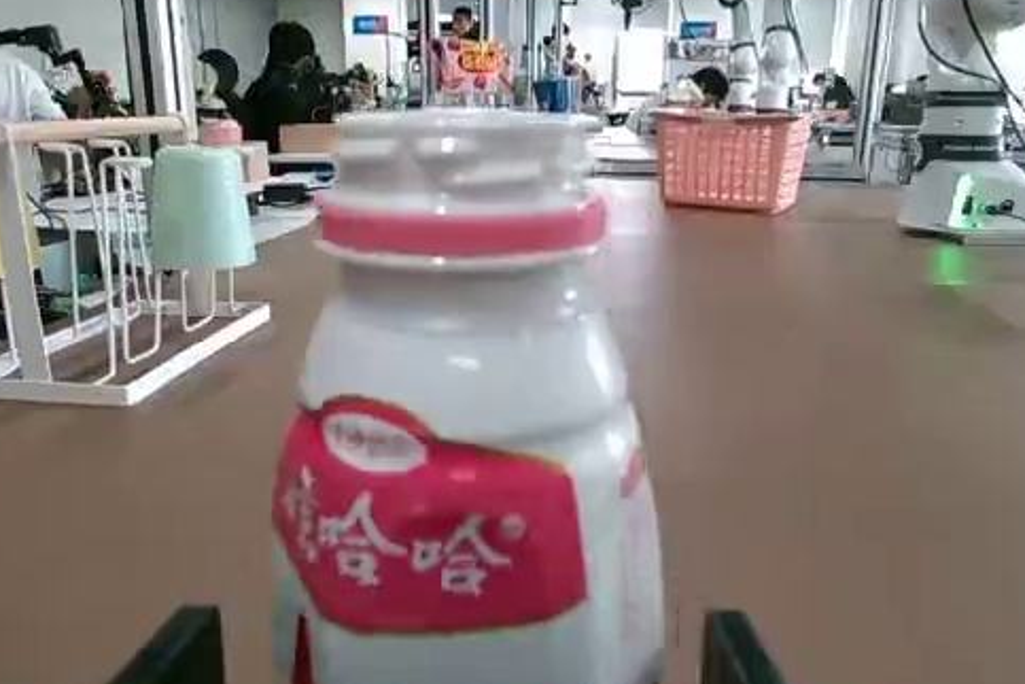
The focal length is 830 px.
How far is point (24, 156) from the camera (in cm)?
52.7
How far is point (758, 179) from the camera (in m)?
1.461
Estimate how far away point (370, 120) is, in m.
0.100
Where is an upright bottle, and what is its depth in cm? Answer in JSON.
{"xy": [461, 536], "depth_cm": 10.0}
